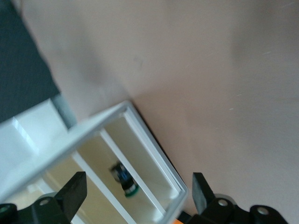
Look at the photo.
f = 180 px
offset to the drawer fronts at (148, 193), gripper frame ... 0.005 m right, 0.137 m down, 0.230 m forward.
fingertips to the green-capped button at (125, 179) along approach axis ... 0.230 m.
required lateral move for the green-capped button at (125, 179) ... Left.
